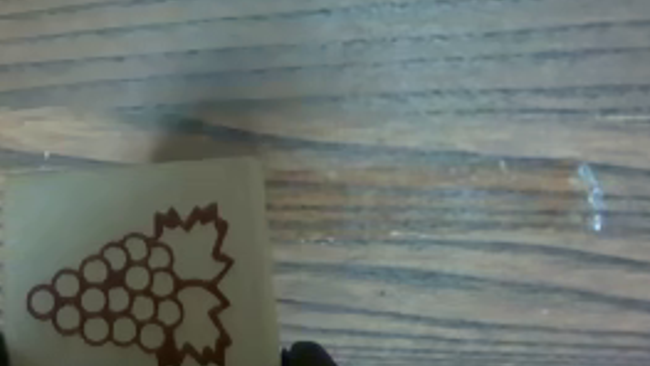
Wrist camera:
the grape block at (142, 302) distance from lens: 8.6 centimeters
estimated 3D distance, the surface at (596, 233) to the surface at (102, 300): 15.6 centimeters
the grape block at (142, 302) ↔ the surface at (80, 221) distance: 1.1 centimeters
